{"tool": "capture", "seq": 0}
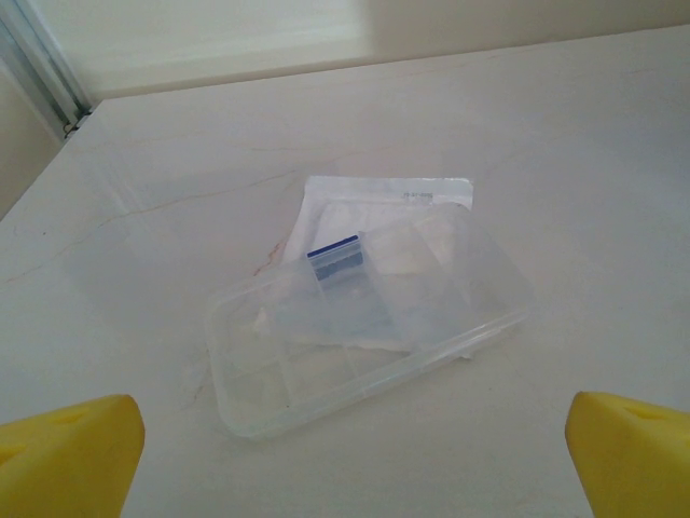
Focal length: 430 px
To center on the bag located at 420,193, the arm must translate right.
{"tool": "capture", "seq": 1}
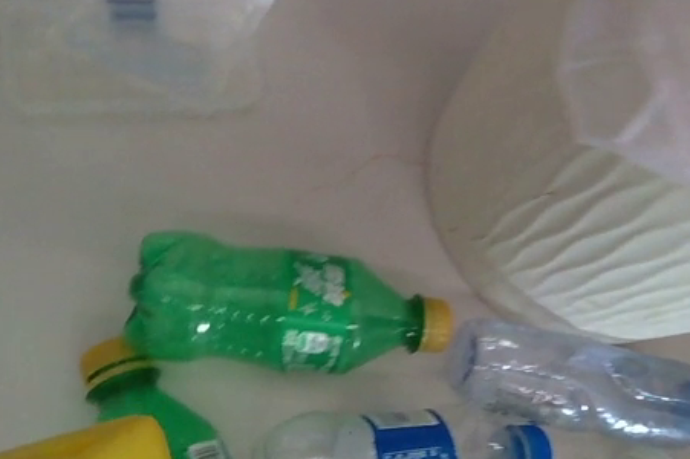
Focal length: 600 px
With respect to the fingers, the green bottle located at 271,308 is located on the left.
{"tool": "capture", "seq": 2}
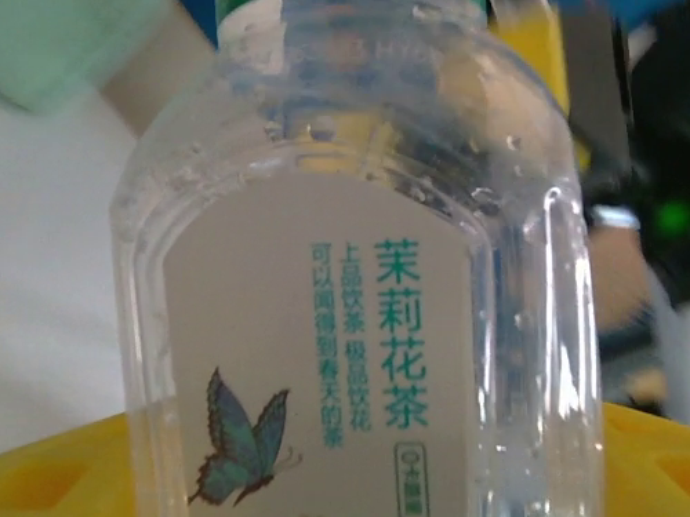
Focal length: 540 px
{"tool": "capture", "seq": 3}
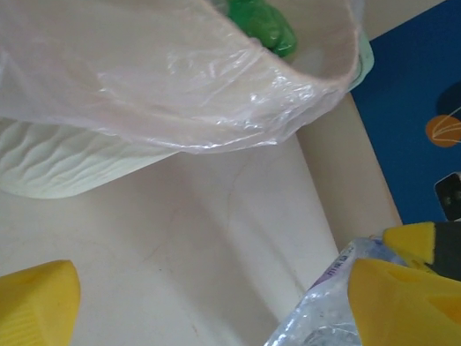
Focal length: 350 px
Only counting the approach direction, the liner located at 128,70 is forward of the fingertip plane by 7.3 centimeters.
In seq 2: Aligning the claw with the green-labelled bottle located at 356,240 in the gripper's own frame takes 0.3 centimeters to the left and 4.7 centimeters up.
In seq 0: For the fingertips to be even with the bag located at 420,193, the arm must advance 15.9 centimeters.
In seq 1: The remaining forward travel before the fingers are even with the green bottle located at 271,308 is 16.4 centimeters.
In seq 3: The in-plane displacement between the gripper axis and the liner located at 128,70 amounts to 3.5 centimeters to the left and 3.9 centimeters up.
